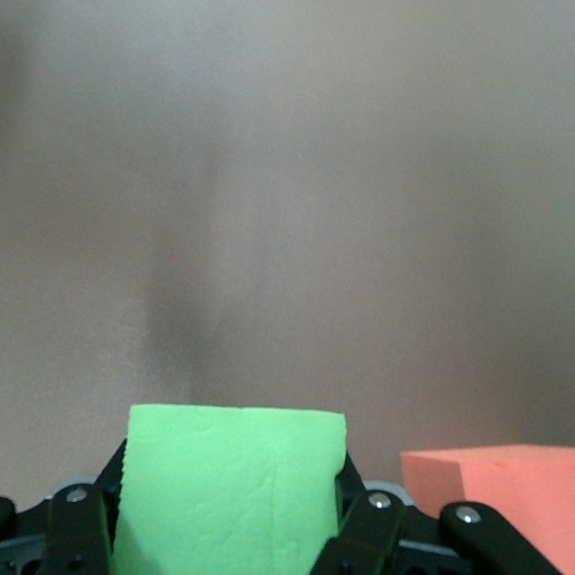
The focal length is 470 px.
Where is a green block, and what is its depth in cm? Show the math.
Pixel: (228, 494)
Endpoints: (122, 488), (334, 497)
Span in pixels = sqrt((334 - 122)^2 + (497 - 488)^2) = 212 px
Physical span: about 5.4 cm
Depth = focal length * physical span / span in pixels = 470 * 5.4 / 212 = 12.0 cm
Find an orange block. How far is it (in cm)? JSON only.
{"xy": [568, 497], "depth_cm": 15.6}
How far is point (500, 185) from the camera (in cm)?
25.7
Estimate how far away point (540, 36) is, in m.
0.290
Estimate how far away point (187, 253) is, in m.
0.233
